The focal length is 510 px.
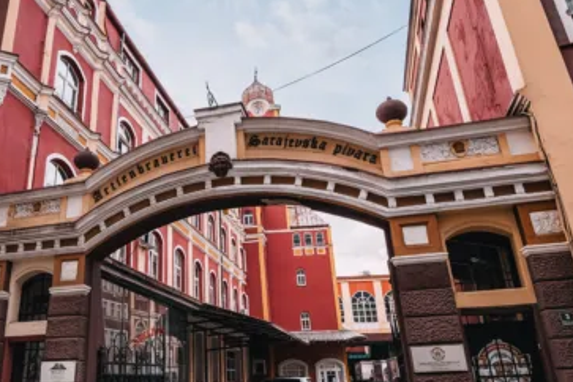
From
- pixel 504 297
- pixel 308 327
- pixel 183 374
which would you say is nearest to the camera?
pixel 504 297

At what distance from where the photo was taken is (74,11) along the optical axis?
1703cm

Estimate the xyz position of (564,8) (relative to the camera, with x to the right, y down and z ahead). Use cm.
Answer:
(515, -350, 1074)

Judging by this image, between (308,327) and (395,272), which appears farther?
(308,327)

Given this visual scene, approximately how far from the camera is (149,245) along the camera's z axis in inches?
875

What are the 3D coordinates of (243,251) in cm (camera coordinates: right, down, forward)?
(-370, 492, 4203)

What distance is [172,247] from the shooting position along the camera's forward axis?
25247mm

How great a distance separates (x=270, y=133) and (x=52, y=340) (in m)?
6.34

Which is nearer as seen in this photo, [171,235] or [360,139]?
[360,139]

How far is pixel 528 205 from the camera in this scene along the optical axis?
966cm

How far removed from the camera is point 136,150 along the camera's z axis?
10967mm

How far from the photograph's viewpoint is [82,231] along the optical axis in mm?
10735

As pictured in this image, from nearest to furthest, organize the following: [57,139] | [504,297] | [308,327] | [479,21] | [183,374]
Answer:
1. [504,297]
2. [479,21]
3. [57,139]
4. [183,374]
5. [308,327]

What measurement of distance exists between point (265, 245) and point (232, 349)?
14031 millimetres

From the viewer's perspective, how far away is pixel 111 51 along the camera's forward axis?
1952 centimetres

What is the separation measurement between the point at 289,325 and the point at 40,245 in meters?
32.8

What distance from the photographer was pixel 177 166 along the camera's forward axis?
35.8 ft

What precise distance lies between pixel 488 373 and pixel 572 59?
19.0 ft

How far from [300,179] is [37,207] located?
626 cm

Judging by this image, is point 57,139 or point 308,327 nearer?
point 57,139

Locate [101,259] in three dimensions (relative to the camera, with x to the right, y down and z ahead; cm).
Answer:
(-427, 159, 1128)

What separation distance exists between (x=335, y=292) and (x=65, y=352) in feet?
113

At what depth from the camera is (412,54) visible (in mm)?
22521
